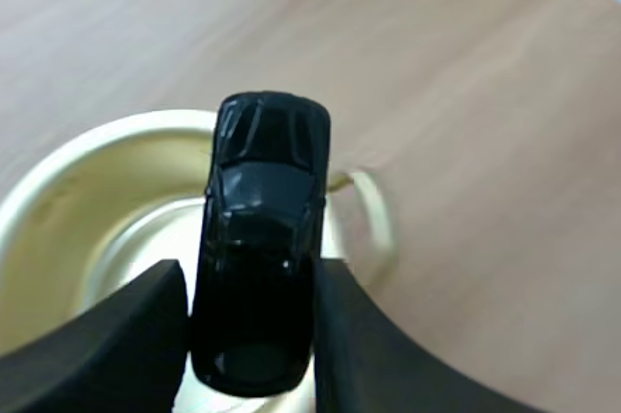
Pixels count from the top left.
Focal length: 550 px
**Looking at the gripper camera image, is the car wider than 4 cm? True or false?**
False

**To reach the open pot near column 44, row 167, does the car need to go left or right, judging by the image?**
left

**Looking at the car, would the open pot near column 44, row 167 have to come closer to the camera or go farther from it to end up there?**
closer

